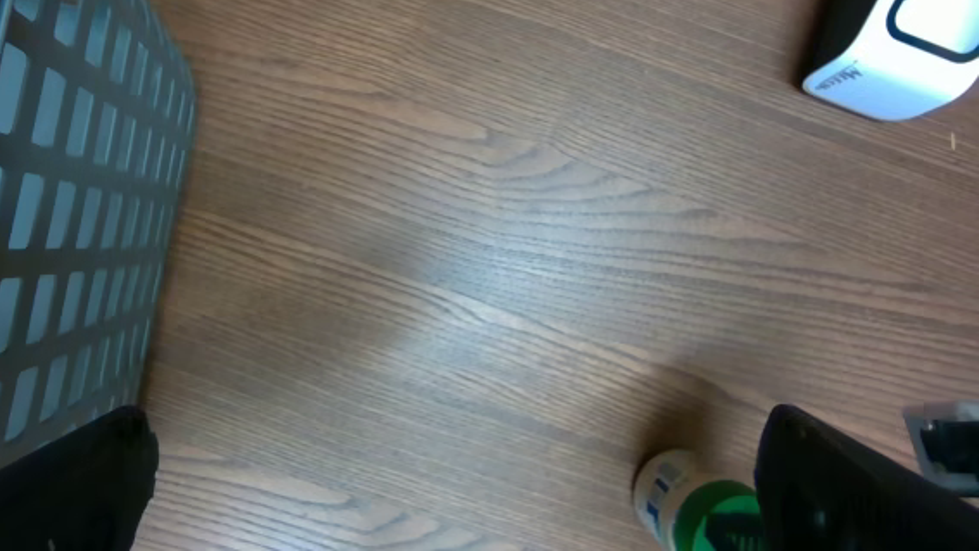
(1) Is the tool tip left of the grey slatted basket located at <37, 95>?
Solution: No
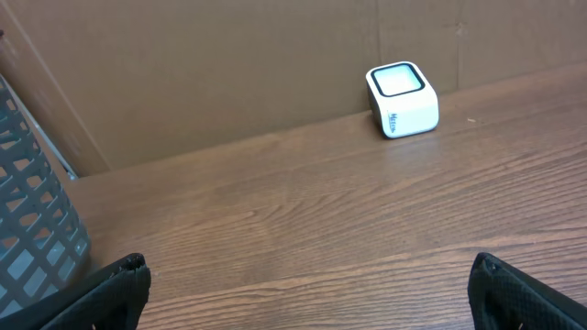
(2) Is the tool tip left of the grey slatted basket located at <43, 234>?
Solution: No
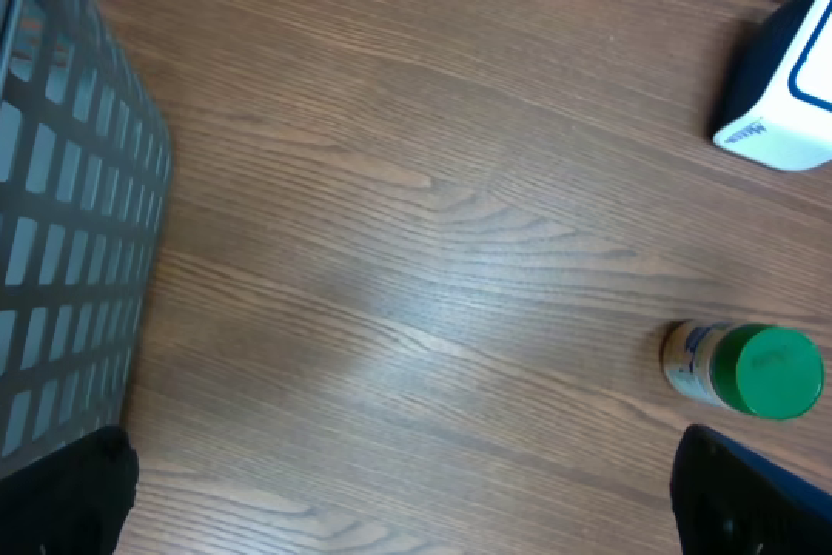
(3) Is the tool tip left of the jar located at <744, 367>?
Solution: Yes
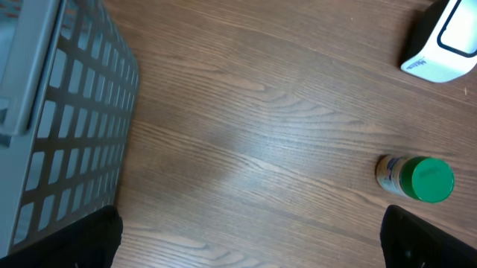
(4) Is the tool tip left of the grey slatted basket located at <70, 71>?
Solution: No
